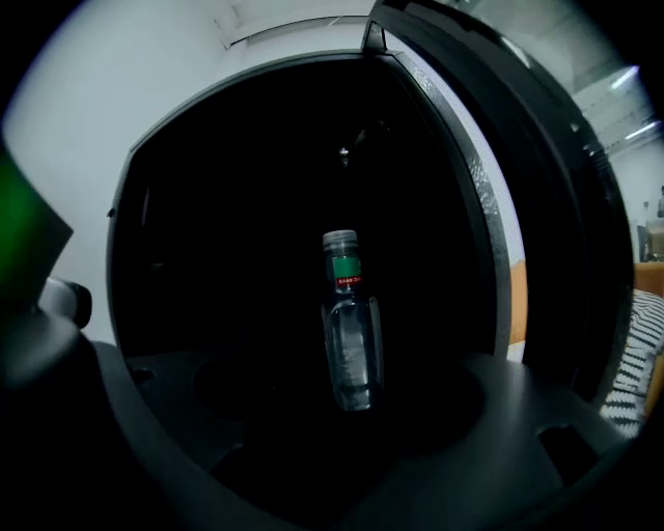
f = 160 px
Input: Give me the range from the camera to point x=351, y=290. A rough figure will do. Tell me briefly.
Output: 15 centimetres, roughly.
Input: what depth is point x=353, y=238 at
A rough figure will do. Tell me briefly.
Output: I'd estimate 16 centimetres.
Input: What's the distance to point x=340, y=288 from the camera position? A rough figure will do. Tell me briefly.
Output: Depth: 16 centimetres.
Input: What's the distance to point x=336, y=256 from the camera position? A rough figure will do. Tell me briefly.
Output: Its depth is about 16 centimetres.
